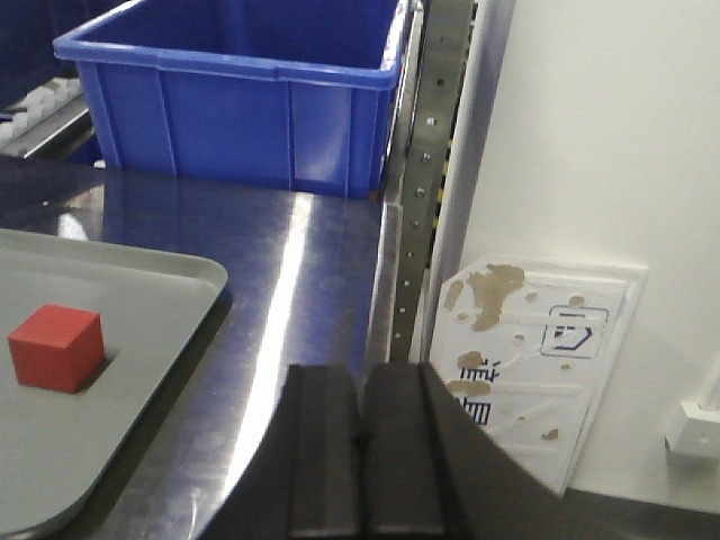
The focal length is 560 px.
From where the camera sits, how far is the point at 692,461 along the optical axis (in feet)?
3.40

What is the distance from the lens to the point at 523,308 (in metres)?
0.89

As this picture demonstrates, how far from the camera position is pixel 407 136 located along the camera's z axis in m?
0.77

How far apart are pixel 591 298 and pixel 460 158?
12.49 inches

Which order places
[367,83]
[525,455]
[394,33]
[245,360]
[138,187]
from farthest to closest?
[525,455] > [394,33] > [138,187] > [367,83] > [245,360]

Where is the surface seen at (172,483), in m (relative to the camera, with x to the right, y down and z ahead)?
(-0.094, 0.118, 0.285)

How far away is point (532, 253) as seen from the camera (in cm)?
87.3

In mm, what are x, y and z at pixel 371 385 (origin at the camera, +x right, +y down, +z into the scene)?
(3, 25, 105)

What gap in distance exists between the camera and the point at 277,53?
97.8 cm

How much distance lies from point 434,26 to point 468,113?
305 millimetres

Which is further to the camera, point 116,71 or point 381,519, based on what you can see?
point 116,71

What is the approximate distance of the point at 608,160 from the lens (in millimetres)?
795

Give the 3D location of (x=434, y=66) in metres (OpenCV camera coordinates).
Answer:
(0.093, -0.225, 0.680)

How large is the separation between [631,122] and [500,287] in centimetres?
30.0

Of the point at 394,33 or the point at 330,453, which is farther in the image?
the point at 394,33

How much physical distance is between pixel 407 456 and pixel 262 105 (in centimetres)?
53.6

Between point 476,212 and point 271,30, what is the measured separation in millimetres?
469

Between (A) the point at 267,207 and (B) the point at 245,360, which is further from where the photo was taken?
(A) the point at 267,207

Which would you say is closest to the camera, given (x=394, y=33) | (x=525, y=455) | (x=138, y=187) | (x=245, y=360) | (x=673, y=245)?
(x=245, y=360)

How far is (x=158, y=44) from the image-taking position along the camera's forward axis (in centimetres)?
75.4

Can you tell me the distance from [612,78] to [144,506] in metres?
0.74

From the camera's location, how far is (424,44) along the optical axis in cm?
67.7

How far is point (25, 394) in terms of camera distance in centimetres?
32.2
